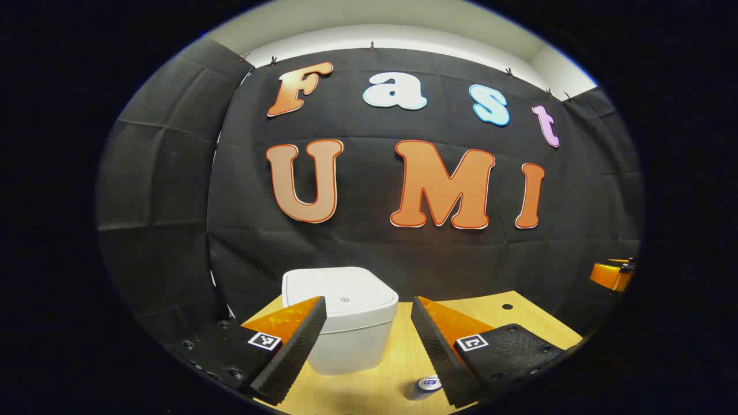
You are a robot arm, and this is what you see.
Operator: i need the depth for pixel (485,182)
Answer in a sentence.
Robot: The camera is 58 centimeters from pixel (485,182).
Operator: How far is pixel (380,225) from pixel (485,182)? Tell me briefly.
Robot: Roughly 43 centimeters.
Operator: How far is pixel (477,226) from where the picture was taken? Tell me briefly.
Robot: Close to 60 centimeters.
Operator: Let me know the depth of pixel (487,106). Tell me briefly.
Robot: 54 centimeters.
